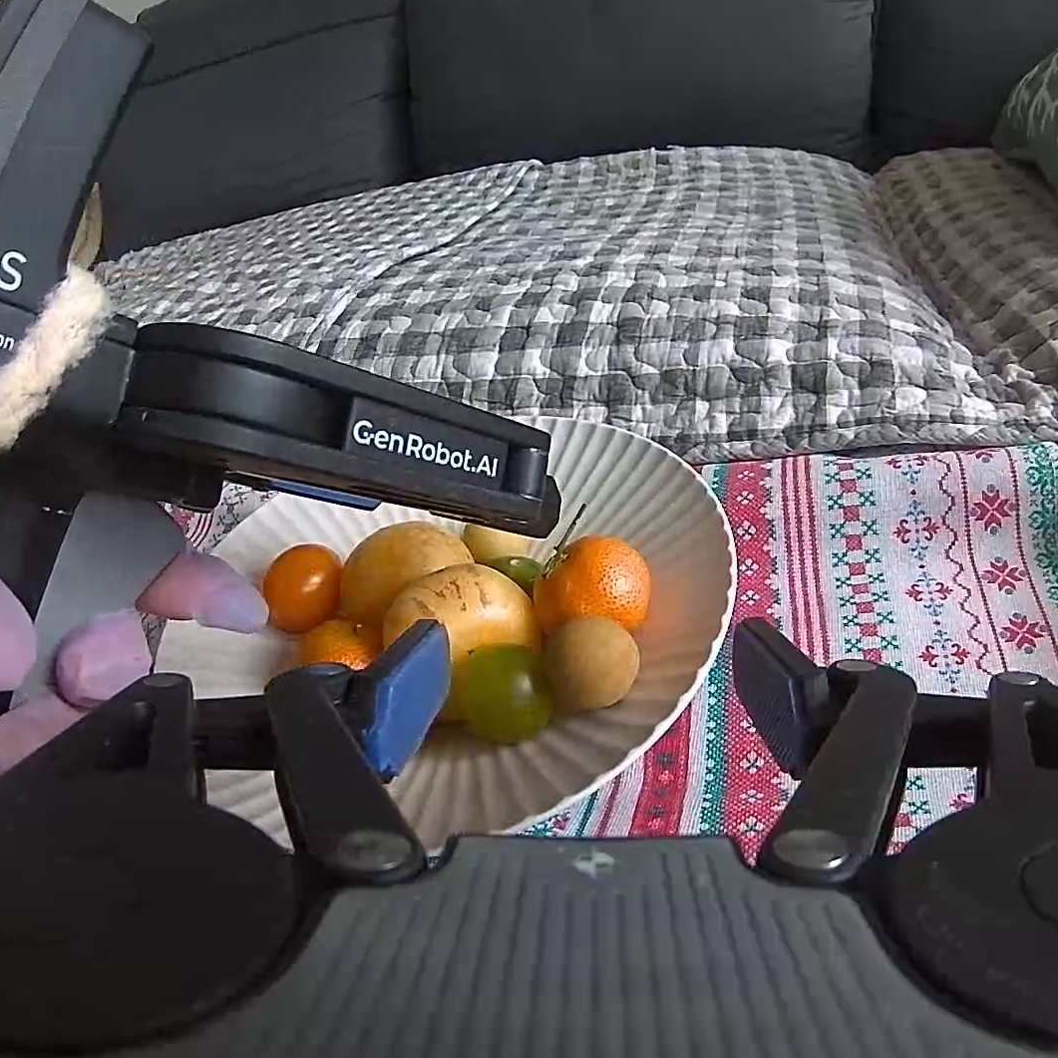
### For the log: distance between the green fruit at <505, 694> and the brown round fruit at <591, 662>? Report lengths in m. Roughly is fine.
Straight line: 0.03 meters.

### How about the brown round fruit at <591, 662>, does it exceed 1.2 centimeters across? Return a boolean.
true

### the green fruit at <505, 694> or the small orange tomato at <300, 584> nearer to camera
The green fruit sits closer.

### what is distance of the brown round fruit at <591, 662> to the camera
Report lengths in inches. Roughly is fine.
Close to 8 inches.

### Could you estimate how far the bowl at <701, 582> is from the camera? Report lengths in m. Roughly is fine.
Maybe 0.23 meters.

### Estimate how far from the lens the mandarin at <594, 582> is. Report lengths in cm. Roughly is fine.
It's about 23 centimeters away.

